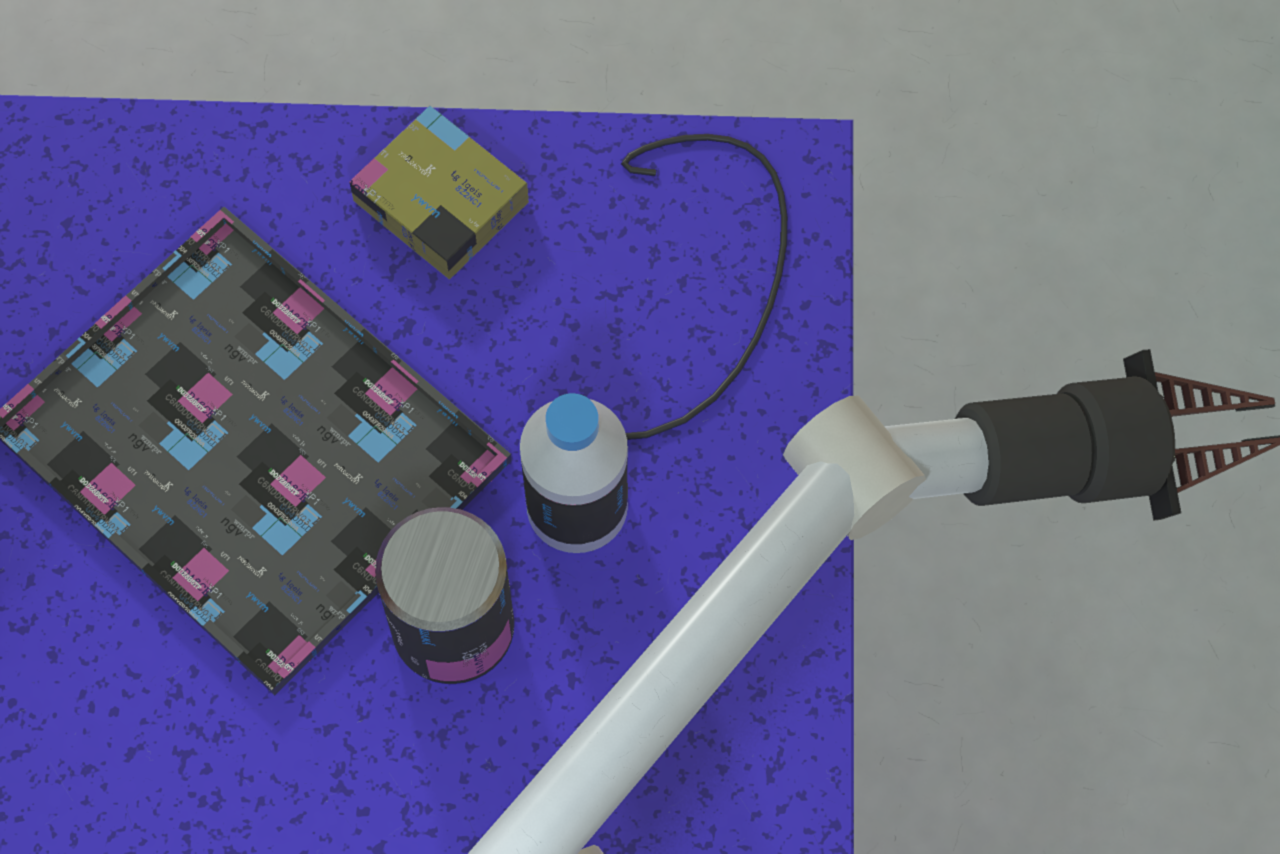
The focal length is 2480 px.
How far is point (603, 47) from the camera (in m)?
2.662
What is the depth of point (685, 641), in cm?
124.7
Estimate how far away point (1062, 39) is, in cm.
266.7
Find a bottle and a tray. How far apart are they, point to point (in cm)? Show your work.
Bottle: pixel (575, 473), depth: about 141.7 cm
Tray: pixel (246, 445), depth: about 153.8 cm
Difference across the image: about 20.8 cm
Depth difference = 153.8 - 141.7 = 12.1 cm
Total distance = sqrt(difference across the image^2 + depth difference^2) = sqrt(20.8^2 + 12.1^2) = 24.1 cm
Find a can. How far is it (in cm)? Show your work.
Pixel: (446, 595)
Opposite edges: (385, 613), (508, 578)
Span in the image = sqrt((508 - 385)^2 + (613 - 578)^2) = 128 px
Physical span: about 7.1 cm
Distance from the camera = focal length * physical span / span in the image = 2480 * 7.1 / 128 = 137.6 cm
